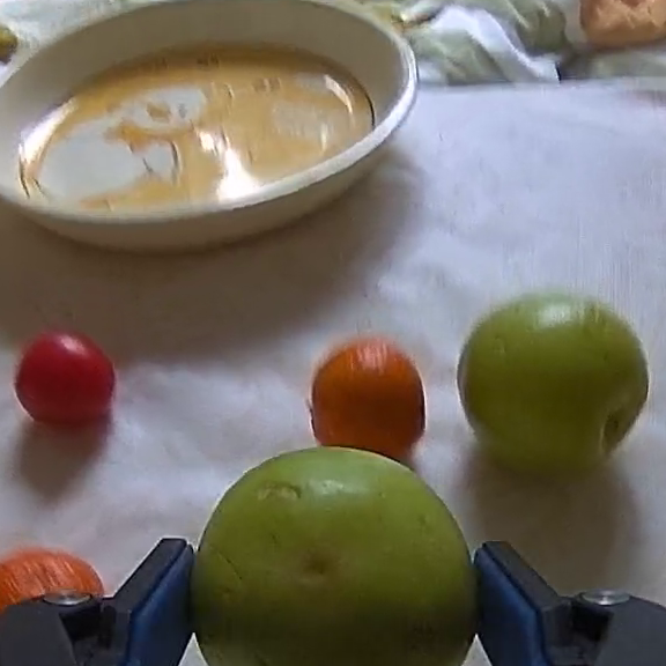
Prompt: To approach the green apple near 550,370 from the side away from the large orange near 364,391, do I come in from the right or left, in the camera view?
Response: right

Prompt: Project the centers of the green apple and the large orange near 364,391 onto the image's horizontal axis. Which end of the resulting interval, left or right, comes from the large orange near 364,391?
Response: left

